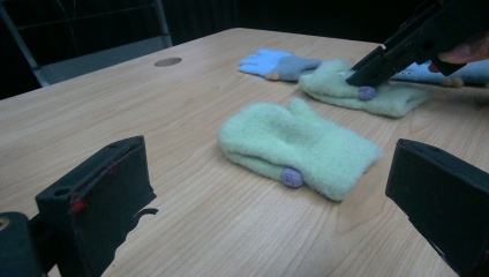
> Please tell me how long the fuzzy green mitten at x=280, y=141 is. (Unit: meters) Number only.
0.104
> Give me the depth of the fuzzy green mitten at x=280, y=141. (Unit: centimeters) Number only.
19.1
